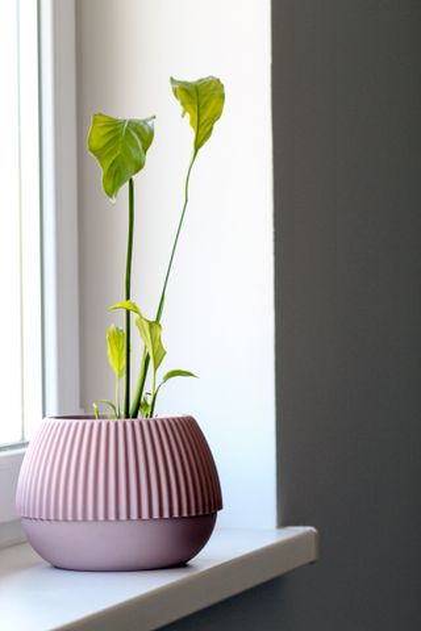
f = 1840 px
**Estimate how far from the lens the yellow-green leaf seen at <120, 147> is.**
The yellow-green leaf seen at <120, 147> is at a depth of 1.58 meters.

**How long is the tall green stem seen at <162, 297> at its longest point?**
At its longest, the tall green stem seen at <162, 297> measures roughly 0.25 meters.

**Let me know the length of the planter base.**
The maximum extent of the planter base is roughly 0.16 meters.

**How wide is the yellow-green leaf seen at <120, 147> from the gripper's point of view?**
To grasp the yellow-green leaf seen at <120, 147>, the gripper must open about 0.05 meters.

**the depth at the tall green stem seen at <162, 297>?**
The z-distance from the camera to the tall green stem seen at <162, 297> is 1.67 meters.

